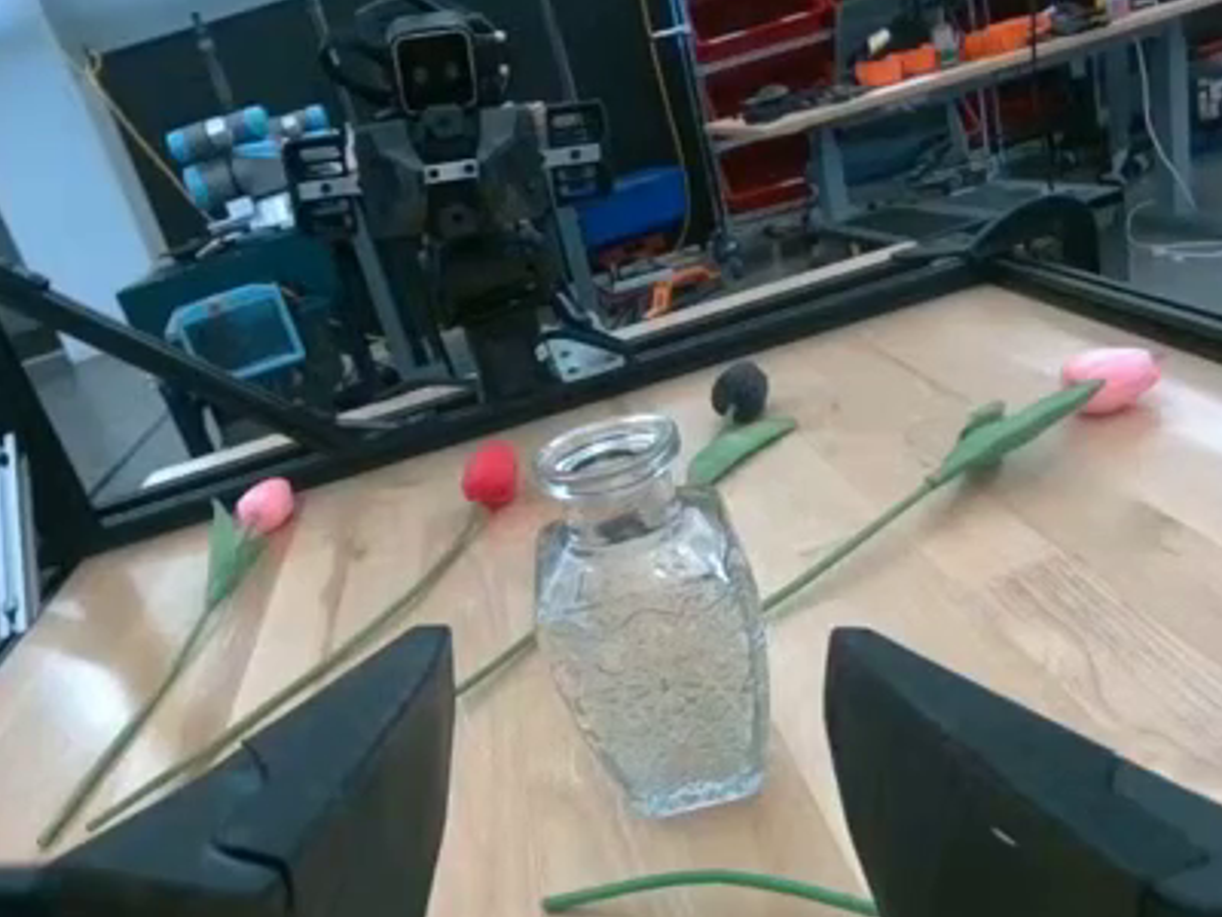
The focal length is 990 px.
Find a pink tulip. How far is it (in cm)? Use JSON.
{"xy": [1122, 368], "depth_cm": 49.0}
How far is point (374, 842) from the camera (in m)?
0.074
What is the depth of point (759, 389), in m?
0.620
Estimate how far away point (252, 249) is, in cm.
262.5
